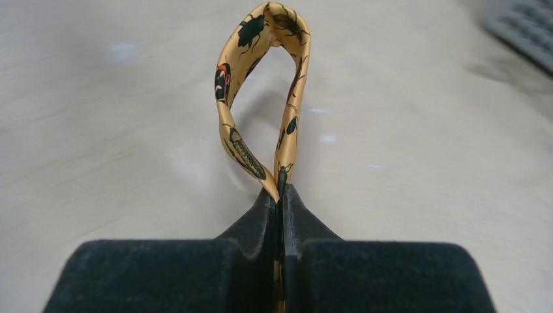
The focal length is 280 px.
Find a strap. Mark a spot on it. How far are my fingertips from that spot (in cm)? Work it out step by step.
Where the fingertips would meet: at (278, 190), depth ≈ 15.0 cm
Strap: at (273, 26), depth ≈ 15.0 cm
Forward = object depth - fingertip depth = 15.0 - 15.0 = 0.0 cm
Right of the fingertips ≈ -0.3 cm
Down from the fingertips ≈ -8.7 cm
Distance = √(forward² + right² + down²) = √(0.0² + (-0.3)² + (-8.7)²) = 8.7 cm
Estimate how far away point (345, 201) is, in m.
0.18
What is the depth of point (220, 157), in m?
0.18
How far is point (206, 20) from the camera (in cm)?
20.6
